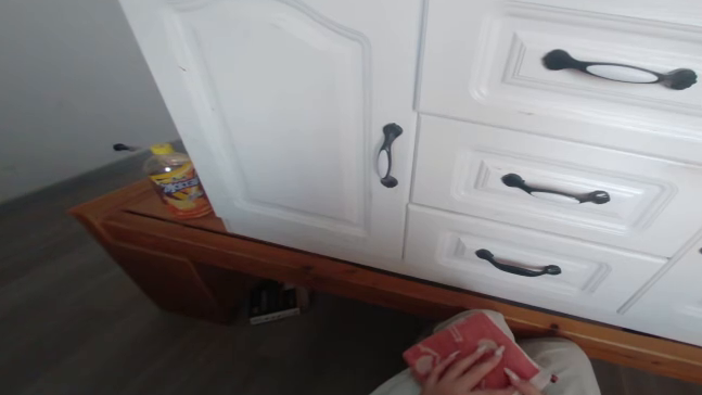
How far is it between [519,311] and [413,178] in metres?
0.43

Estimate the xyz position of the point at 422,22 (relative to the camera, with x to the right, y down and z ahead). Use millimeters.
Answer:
(63, -231, 308)

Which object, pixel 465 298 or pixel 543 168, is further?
pixel 465 298

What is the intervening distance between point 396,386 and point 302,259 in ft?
1.24

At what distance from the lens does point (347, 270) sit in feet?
2.51

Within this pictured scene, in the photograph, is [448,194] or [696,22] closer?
[696,22]

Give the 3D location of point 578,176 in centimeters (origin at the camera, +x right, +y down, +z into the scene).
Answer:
(27.1, -3.0, 35.4)

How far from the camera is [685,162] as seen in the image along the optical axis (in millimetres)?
270

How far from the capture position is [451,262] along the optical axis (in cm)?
61.7

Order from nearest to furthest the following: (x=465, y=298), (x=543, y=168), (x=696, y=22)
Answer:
1. (x=696, y=22)
2. (x=543, y=168)
3. (x=465, y=298)

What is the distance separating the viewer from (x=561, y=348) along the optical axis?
0.57m

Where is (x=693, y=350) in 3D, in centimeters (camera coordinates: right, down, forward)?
(61.8, 39.4, 51.0)

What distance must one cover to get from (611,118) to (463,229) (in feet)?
1.06

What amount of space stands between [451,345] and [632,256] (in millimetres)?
319

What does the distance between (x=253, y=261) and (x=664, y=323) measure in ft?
2.74

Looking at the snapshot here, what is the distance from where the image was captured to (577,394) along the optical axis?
0.46 meters

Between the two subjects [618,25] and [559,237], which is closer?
[618,25]

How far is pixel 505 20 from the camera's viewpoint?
260 millimetres

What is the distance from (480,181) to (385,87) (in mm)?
204

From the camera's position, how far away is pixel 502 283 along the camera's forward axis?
59.8cm

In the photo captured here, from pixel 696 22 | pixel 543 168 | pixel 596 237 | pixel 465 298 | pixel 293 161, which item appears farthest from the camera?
pixel 465 298

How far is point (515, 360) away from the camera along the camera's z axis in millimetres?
469

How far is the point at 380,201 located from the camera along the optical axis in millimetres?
570
